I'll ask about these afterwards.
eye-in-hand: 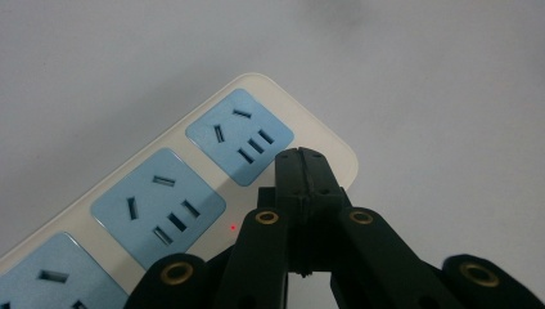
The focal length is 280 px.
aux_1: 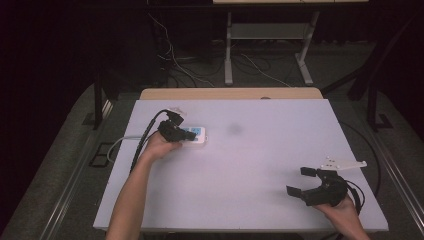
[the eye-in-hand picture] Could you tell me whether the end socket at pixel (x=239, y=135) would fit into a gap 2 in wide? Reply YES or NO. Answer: YES
